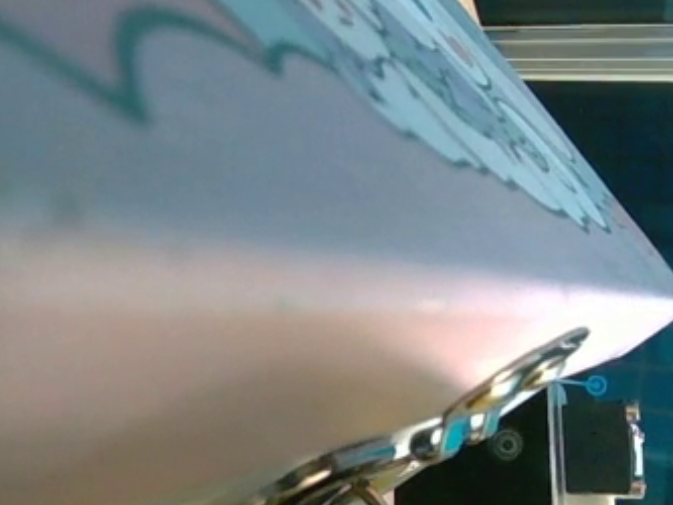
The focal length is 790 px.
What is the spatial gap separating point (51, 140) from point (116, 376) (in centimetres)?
1.4

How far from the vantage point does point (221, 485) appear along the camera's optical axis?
2.62 inches

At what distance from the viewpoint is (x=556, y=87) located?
766 millimetres

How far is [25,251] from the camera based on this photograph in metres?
0.039

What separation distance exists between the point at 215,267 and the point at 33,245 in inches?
0.44

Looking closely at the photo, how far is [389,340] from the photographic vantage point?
0.063 meters

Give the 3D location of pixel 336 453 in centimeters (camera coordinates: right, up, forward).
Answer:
(0.0, -2.0, 7.6)

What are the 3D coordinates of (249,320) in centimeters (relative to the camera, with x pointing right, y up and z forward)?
(-0.6, -0.4, 5.0)

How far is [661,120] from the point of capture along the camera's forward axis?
723 millimetres

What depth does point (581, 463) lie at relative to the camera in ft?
0.639

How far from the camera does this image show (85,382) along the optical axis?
45 millimetres

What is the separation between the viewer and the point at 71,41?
0.047 meters

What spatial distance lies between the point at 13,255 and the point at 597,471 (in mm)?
184

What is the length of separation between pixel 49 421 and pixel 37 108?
0.018 m

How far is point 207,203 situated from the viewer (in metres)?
0.048

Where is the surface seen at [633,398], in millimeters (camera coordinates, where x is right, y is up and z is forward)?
(257, -127, 668)
